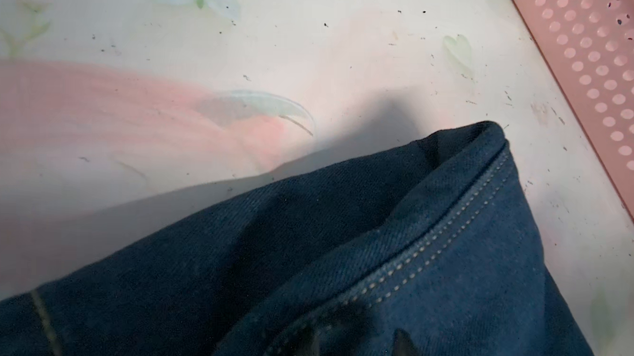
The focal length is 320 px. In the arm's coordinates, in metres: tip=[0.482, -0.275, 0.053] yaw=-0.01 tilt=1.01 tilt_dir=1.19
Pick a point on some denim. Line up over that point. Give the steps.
Denim: at (378, 244)
Where the gripper would land: (349, 343)
Offset right in the picture ≈ 0.007 m
Offset up in the picture ≈ 0.027 m
Picture right, in the arm's axes = (cos(yaw), sin(yaw)) = (cos(-0.01), sin(-0.01)) = (1.000, -0.010)
Picture up, in the arm's axes = (-sin(yaw), cos(yaw)) = (0.010, 1.000)
Move = offset right · picture right + offset up · picture up = 0.007 · (1.000, -0.010) + 0.027 · (0.010, 1.000) = (0.007, 0.027) m
New position = tip + move = (0.482, -0.275) + (0.007, 0.027) = (0.489, -0.248) m
Distance to move = √(0.007² + 0.027²) = 0.028 m
Already lined up (within 0.02 m)? 0.028 ≥ 0.02, so no
